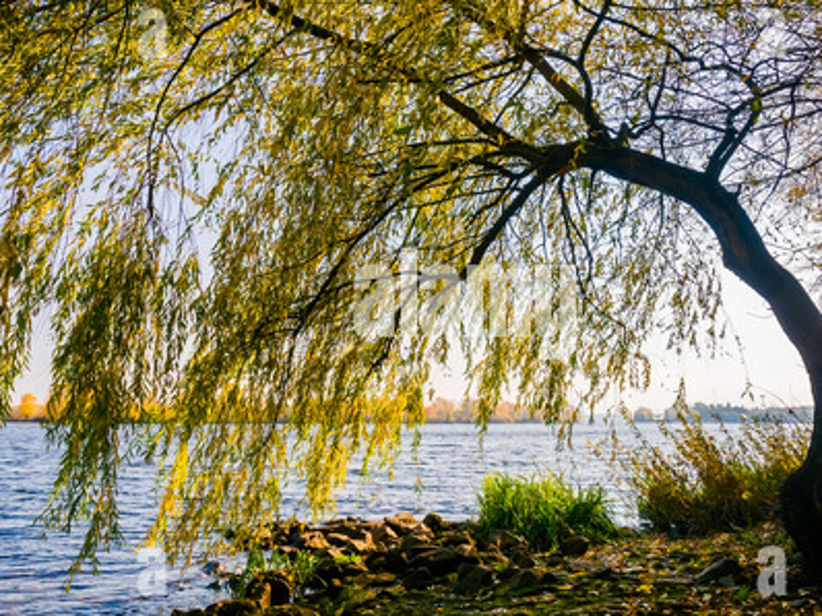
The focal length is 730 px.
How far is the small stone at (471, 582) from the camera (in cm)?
590.8
